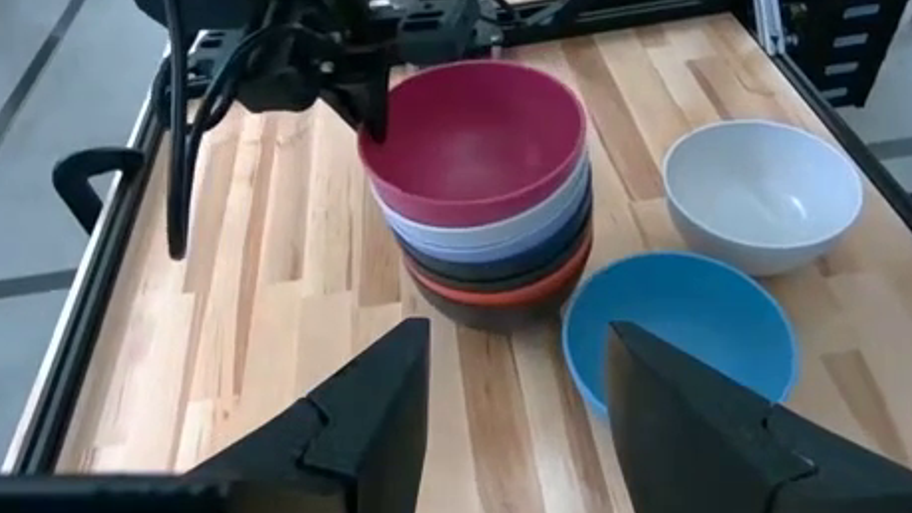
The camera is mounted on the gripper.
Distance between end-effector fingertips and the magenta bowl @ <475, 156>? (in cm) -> 38.1
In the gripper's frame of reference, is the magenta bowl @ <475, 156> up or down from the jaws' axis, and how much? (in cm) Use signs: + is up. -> -5.0
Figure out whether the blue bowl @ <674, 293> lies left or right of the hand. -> right
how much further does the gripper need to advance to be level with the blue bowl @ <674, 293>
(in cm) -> 35.1
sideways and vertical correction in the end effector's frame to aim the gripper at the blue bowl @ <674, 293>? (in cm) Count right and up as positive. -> [14.5, -15.0]
